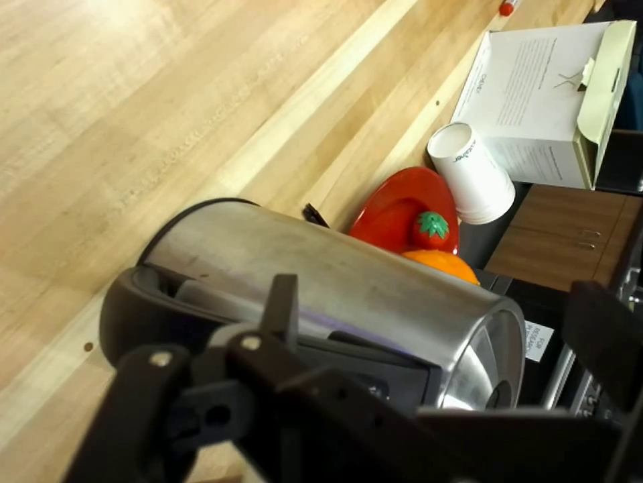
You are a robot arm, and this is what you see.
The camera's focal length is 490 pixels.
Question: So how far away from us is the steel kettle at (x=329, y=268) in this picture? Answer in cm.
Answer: 26.8 cm

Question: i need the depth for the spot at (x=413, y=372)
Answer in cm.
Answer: 19.7 cm

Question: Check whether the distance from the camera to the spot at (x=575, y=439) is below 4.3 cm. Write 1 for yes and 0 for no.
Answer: 0

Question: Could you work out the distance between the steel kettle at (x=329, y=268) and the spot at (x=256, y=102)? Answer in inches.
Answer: 7.0 in

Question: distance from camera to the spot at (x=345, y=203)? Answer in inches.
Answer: 19.3 in

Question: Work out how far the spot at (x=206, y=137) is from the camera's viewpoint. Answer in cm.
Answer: 35.6 cm

